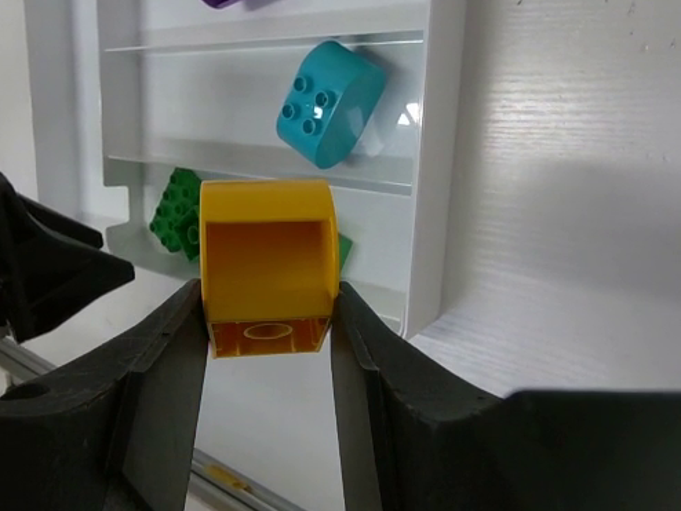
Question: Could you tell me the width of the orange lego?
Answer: around 3.3 cm

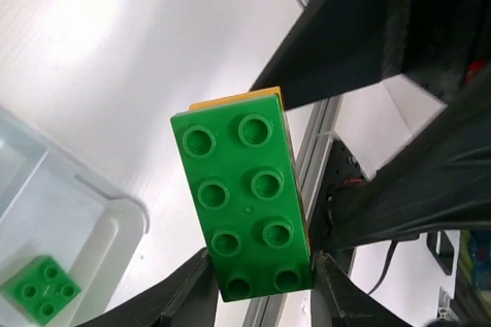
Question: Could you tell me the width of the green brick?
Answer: around 3.2 cm

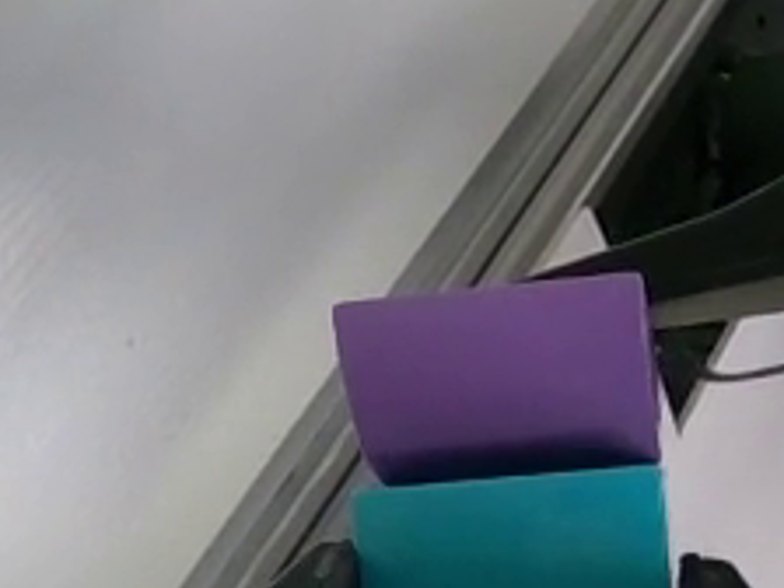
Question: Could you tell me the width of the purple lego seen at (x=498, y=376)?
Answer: around 2.0 cm

